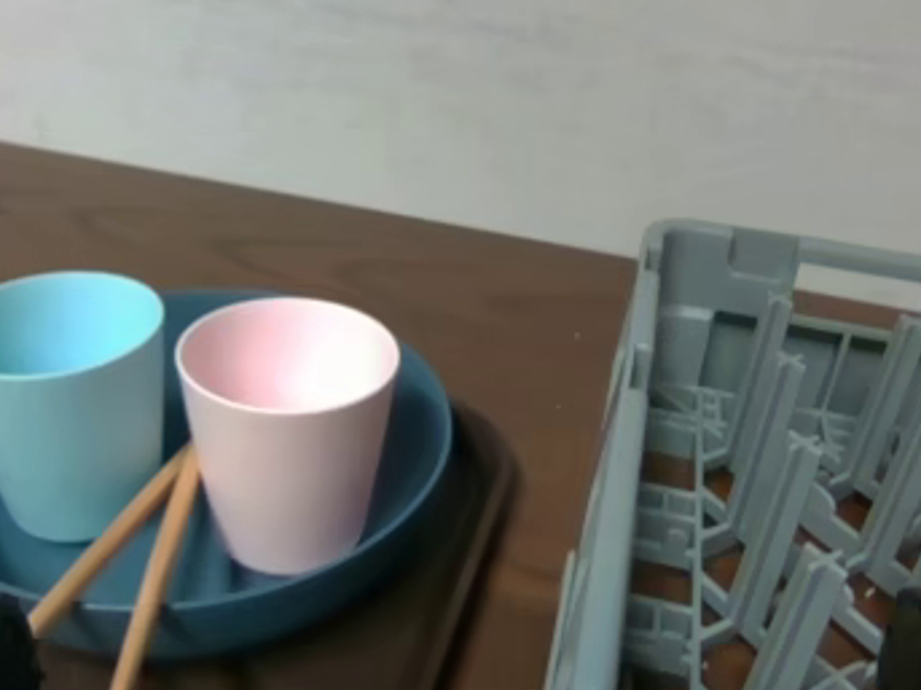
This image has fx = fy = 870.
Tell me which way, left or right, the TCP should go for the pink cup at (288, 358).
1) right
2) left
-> 2
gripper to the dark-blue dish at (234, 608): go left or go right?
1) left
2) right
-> 1
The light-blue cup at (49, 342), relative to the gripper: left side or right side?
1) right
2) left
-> 2
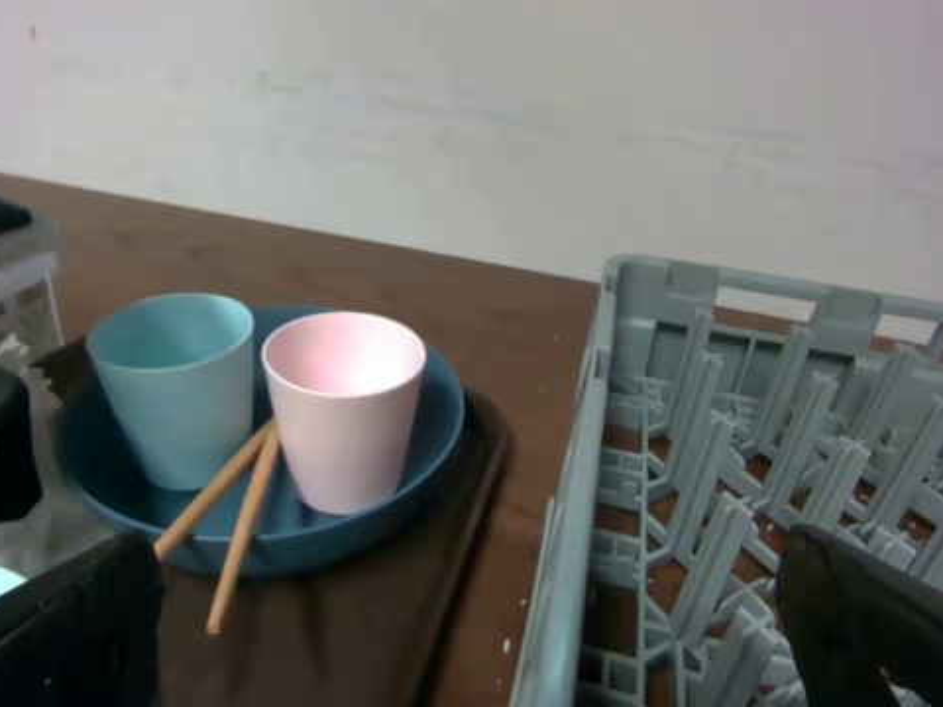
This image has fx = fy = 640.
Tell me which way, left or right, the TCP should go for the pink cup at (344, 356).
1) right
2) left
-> 2
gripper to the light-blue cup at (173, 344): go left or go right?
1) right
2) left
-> 2
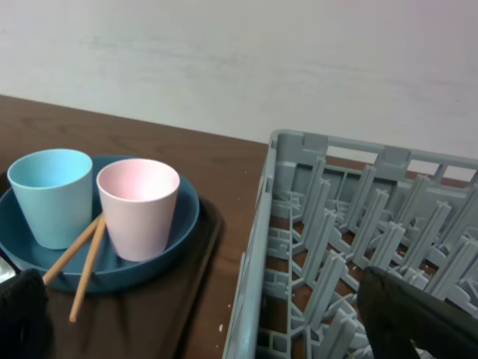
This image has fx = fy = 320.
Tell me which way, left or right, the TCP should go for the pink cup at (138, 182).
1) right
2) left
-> 2
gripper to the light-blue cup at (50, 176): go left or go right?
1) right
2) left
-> 2
